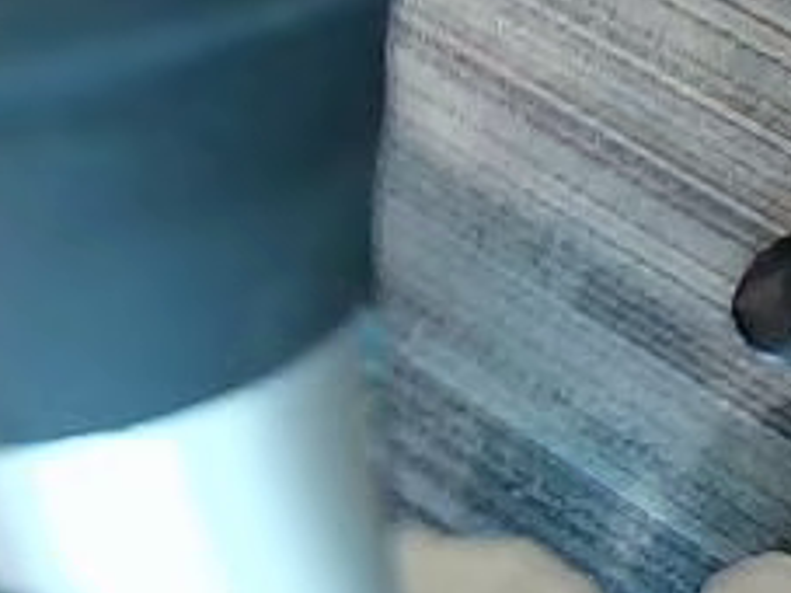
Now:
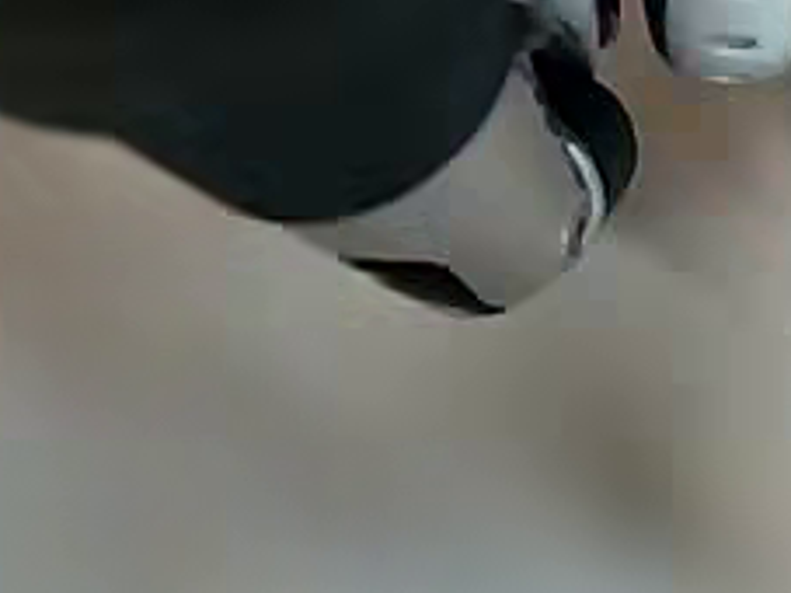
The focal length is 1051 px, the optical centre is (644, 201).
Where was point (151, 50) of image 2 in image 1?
on the gripper
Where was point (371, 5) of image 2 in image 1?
on the gripper
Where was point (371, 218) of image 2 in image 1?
on the gripper
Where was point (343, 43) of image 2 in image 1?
on the gripper
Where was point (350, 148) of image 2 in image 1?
on the gripper
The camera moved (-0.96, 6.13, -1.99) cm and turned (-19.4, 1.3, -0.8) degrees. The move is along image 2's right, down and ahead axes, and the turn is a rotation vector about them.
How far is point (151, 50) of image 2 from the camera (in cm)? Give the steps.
Match in image 1: it moves with the camera, so can't triangulate
Estimated depth ≈ 6.2 cm
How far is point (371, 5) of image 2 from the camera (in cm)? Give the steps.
Match in image 1: it moves with the camera, so can't triangulate
Estimated depth ≈ 6.5 cm
